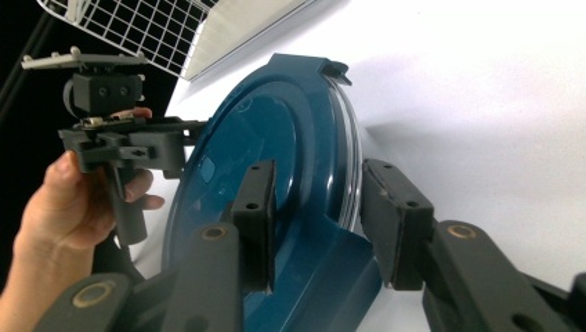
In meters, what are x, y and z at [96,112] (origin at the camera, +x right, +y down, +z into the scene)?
(-0.166, -0.045, 0.252)

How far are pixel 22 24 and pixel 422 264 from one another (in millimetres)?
1571

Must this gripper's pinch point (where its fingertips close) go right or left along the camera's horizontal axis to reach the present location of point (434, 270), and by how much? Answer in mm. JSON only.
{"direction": "right", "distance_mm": 21}

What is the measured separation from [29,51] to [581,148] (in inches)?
60.75

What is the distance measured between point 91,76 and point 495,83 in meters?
0.284

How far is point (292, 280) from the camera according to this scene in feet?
0.289

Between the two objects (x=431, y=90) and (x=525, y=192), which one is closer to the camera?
(x=525, y=192)

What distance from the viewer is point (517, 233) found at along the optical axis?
111mm

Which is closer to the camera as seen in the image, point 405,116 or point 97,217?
point 405,116

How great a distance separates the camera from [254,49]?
1.210 ft

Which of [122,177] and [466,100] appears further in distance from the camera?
[122,177]

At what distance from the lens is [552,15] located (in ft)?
0.414

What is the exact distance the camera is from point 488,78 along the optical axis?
0.453 ft

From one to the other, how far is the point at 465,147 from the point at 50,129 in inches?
55.63

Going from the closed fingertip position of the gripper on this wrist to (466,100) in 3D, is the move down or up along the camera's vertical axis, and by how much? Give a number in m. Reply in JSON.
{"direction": "up", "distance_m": 0.038}

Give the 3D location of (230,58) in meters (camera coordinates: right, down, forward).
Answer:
(-0.089, -0.153, 0.429)

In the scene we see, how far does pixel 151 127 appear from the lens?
25.3 cm

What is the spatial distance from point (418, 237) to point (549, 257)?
0.068 meters

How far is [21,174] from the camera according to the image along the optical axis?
1072 millimetres

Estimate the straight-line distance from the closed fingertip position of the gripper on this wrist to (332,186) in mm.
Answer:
23

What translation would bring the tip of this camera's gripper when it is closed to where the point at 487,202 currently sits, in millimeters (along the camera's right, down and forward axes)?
(70, 9, 9)

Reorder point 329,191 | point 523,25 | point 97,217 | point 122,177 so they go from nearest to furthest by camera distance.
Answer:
point 329,191
point 523,25
point 122,177
point 97,217

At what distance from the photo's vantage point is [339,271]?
8.8 cm

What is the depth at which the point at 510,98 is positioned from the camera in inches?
5.02

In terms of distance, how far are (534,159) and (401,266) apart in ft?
0.272

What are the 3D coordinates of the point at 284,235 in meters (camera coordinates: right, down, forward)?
(-0.003, 0.022, 0.096)

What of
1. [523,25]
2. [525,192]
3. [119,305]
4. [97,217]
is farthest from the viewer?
[97,217]
